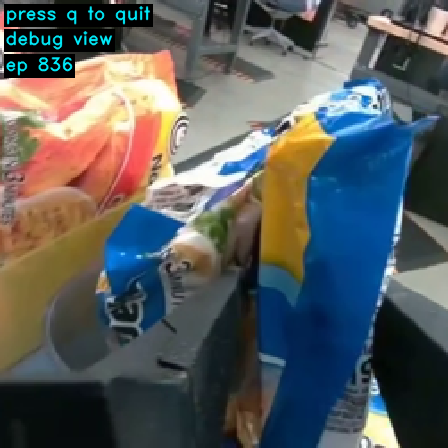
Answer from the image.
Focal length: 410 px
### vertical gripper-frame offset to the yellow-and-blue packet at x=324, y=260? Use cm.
2.3 up

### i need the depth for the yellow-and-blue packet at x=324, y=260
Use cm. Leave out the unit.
7.5

